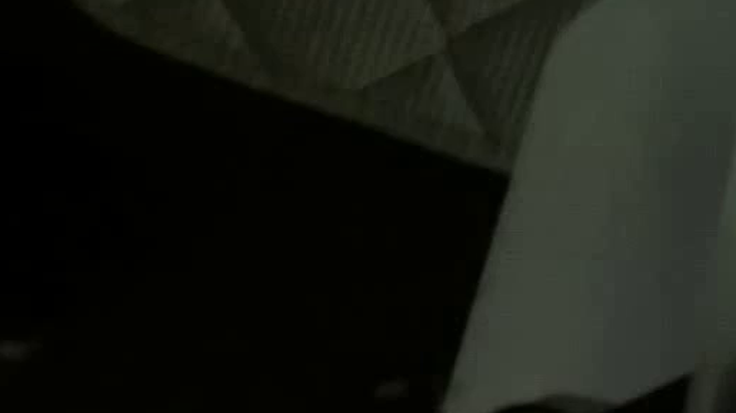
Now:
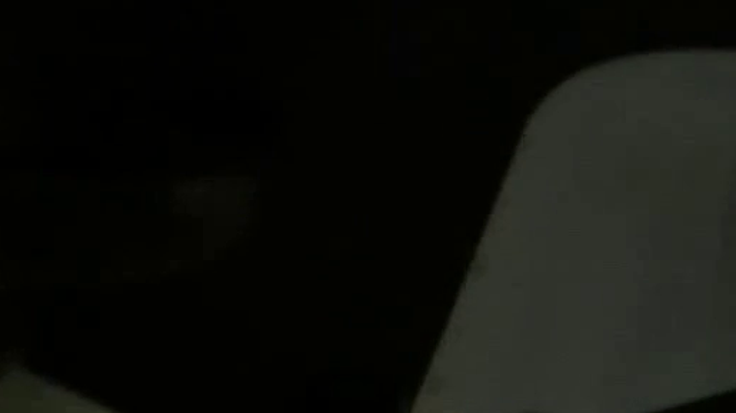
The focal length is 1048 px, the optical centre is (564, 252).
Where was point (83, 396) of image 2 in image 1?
out of view
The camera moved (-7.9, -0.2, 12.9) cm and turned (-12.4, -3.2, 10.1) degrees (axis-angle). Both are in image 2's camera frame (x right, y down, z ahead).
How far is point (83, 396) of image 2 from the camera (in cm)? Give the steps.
In image 1: out of view, so can't triangulate
Depth by eye ≈ 27.9 cm
